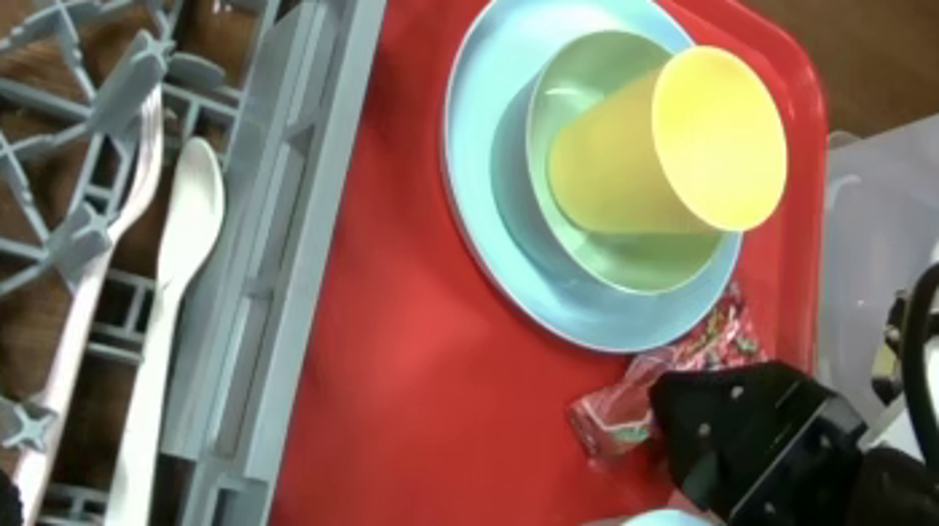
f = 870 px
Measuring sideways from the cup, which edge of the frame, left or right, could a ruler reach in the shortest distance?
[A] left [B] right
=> B
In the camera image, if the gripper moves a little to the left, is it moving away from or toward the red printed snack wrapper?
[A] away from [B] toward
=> A
